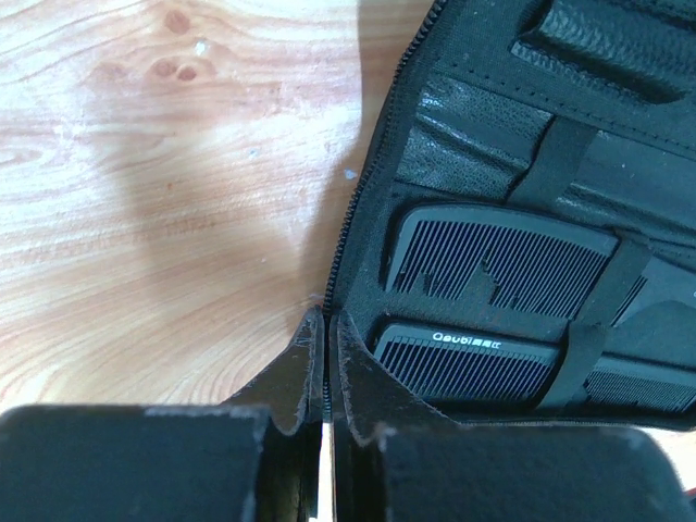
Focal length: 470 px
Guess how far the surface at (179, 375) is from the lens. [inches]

5.7 in

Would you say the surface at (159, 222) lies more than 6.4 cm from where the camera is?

yes

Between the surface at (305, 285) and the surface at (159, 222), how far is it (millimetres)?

47 mm

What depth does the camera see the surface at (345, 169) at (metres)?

0.137 m

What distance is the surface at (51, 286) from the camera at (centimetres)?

12.2 cm

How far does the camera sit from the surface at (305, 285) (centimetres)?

14.7 cm

